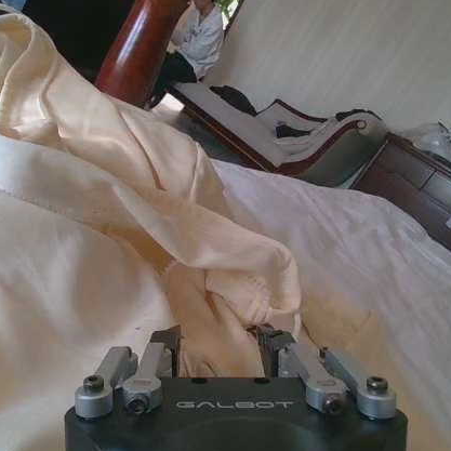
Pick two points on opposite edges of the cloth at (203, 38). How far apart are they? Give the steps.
Physical size ~ 40.9 cm
Edges: (181, 53), (223, 26)
Size in pixels = sqrt((223 - 181)**2 + (53 - 26)**2) = 50 px
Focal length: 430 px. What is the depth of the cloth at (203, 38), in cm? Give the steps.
Depth = focal length * physical size / size in pixels = 430 * 40.9 / 50 = 351.7 cm
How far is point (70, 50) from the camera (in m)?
3.188
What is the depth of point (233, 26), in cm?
419.3
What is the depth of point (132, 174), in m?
0.350
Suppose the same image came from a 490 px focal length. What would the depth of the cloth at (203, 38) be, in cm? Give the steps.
Depth = focal length * physical size / size in pixels = 490 * 40.9 / 50 = 400.8 cm
